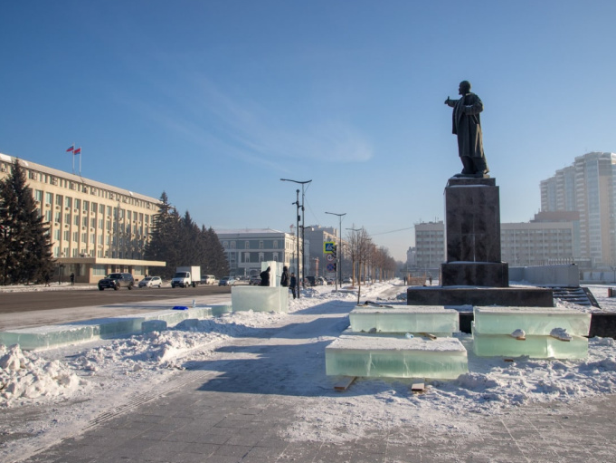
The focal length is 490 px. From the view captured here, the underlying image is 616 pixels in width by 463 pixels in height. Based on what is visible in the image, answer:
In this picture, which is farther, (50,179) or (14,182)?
(50,179)

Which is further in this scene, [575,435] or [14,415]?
[14,415]

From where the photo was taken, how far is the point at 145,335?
10.7m

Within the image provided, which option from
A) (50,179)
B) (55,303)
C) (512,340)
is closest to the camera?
(512,340)

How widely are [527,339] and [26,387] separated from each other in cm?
754

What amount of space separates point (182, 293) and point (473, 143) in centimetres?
2971

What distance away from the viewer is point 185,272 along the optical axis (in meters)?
57.9

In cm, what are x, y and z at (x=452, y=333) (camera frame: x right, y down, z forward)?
(303, 214, 1027)

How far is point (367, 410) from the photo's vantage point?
563 cm

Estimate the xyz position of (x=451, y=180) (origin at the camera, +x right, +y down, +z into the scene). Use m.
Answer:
(4.48, -1.57, 15.25)

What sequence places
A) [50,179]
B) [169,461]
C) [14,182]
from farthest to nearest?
[50,179]
[14,182]
[169,461]

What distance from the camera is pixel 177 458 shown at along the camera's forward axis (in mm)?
4285

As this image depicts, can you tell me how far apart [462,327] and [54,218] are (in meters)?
71.1

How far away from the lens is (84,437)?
487 centimetres

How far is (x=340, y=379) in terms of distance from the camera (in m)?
7.11

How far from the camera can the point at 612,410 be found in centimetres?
552

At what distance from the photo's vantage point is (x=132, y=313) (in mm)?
18505

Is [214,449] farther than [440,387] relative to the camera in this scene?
No

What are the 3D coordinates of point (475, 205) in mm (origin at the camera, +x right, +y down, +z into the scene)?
(5080, -793, 14850)

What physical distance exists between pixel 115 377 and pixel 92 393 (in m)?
0.96

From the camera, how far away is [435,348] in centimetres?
682

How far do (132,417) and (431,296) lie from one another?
9.61 metres

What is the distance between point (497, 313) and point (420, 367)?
8.93ft
